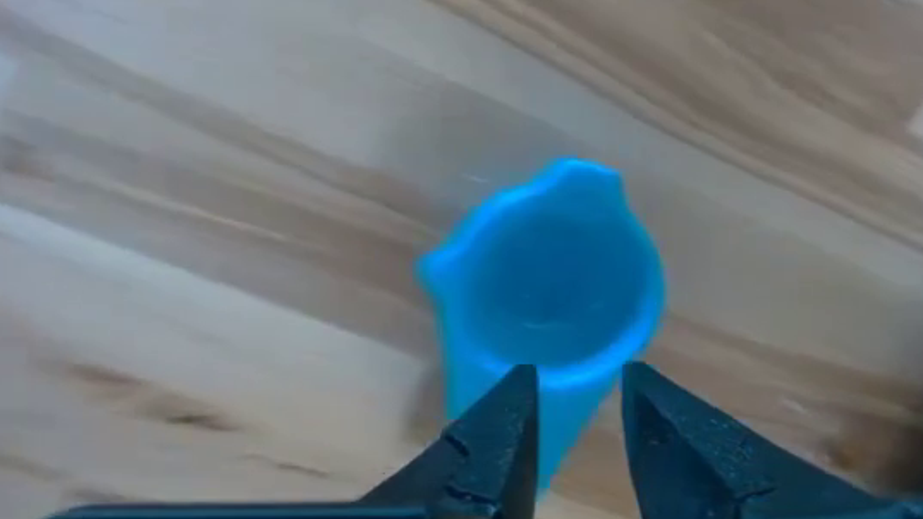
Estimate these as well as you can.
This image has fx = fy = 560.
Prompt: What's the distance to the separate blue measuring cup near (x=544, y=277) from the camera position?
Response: 0.164 m

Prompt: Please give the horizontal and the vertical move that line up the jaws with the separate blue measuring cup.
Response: 0.008 m to the left, then 0.001 m up

